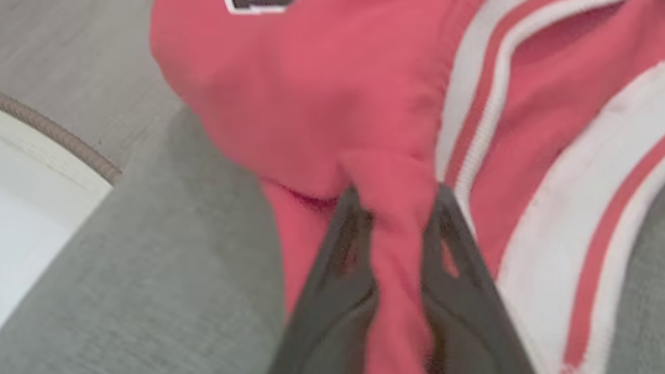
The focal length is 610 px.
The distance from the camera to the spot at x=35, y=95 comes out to 667 mm.
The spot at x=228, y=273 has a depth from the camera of 159 mm.
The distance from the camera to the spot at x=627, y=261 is 131 mm.
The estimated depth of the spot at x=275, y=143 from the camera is 139 mm.
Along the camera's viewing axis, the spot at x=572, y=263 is 130 mm out.
